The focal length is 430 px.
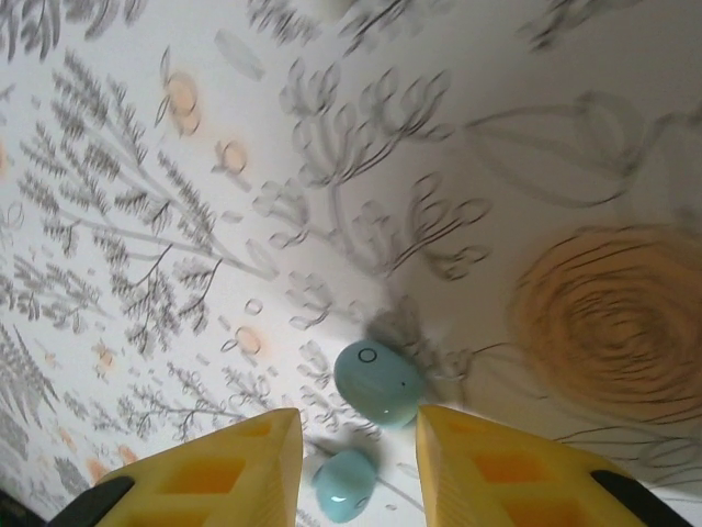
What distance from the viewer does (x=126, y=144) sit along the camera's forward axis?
0.121 meters

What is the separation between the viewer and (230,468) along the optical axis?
0.071 meters

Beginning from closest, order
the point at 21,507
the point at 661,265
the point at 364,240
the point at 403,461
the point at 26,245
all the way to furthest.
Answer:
the point at 661,265
the point at 364,240
the point at 403,461
the point at 26,245
the point at 21,507

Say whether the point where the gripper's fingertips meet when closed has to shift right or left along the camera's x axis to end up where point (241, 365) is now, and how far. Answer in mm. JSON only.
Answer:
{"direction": "left", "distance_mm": 37}

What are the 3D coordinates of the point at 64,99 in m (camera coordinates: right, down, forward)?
(-0.087, -0.049, 0.128)

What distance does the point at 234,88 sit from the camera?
0.095 meters

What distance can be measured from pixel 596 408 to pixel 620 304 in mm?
23

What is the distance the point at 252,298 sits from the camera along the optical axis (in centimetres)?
12.0

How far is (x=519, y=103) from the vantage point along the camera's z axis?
0.223 feet

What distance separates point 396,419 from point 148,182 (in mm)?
94

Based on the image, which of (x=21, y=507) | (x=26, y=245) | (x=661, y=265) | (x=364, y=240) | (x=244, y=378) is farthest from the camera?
(x=21, y=507)

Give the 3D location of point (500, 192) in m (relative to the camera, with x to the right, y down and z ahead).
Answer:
(0.026, -0.012, 0.075)

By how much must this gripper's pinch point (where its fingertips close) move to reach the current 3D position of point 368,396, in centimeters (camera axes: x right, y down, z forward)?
(0.2, -0.6, 0.0)

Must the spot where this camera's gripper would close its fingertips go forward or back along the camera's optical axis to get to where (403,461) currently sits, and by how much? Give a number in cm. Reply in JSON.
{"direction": "forward", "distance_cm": 2.2}

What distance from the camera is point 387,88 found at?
78mm

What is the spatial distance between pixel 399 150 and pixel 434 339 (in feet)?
0.135

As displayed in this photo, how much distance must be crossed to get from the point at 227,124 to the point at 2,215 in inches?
5.77

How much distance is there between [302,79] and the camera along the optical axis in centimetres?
8.6

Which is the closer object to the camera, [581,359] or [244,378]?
[581,359]

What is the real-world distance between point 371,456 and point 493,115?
95 mm

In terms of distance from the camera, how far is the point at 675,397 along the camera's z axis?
7.4 centimetres

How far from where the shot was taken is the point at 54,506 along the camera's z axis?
351mm

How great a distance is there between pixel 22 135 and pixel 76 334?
0.089 meters

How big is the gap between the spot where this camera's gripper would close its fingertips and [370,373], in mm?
12

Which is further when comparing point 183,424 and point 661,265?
point 183,424

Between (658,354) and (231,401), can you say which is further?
(231,401)

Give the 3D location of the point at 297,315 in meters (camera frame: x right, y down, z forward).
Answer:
(-0.015, 0.014, 0.113)
